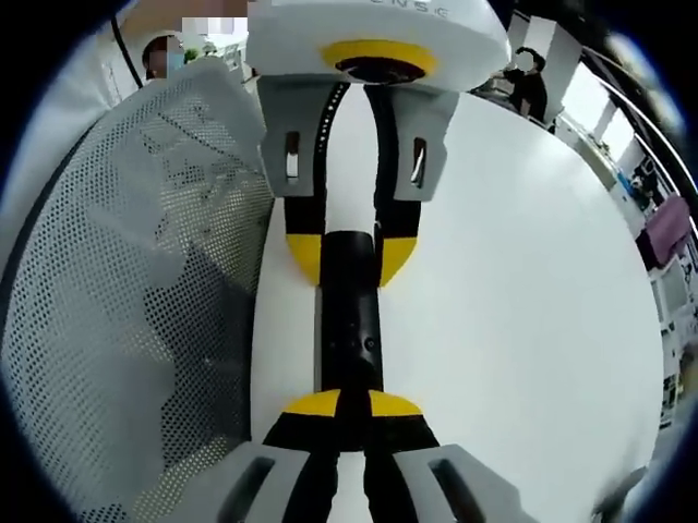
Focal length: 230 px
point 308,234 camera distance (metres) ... 0.137
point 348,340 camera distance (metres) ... 0.144
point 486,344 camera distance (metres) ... 0.159
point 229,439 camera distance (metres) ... 0.122
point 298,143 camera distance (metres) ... 0.100
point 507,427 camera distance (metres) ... 0.128
